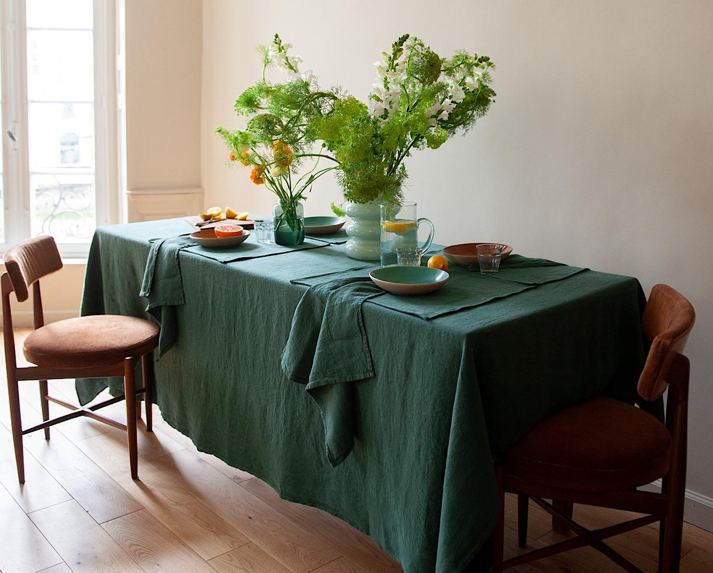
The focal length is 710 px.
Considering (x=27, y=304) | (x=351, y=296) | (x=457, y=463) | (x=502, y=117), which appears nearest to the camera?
(x=457, y=463)

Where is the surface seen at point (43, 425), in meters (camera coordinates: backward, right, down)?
(-2.63, -1.15, 0.51)

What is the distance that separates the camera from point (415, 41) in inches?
86.0

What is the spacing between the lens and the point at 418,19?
2947mm

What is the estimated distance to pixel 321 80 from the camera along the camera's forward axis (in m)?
3.48

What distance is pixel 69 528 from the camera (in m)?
2.29

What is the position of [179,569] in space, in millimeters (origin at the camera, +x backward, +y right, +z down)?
(-2096, -519, 832)

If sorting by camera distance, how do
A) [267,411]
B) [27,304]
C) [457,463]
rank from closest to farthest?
[457,463] → [267,411] → [27,304]

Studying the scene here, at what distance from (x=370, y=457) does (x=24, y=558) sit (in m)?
1.11

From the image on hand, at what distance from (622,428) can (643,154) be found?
101 centimetres

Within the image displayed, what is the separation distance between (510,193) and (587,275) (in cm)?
71

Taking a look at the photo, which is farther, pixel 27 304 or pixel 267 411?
pixel 27 304

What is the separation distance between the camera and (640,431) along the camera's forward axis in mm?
1745

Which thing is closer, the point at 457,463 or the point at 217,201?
the point at 457,463

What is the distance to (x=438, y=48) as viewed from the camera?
2889 mm

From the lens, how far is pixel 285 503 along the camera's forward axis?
2.48 m

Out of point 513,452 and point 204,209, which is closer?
point 513,452

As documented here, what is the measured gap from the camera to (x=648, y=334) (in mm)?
1933

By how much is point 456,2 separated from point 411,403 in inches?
69.6

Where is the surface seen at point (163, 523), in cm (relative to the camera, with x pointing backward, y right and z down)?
(-233, -63, 77)

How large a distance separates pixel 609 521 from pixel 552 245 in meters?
0.97

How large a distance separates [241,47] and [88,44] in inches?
40.5

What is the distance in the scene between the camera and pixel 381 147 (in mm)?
2113
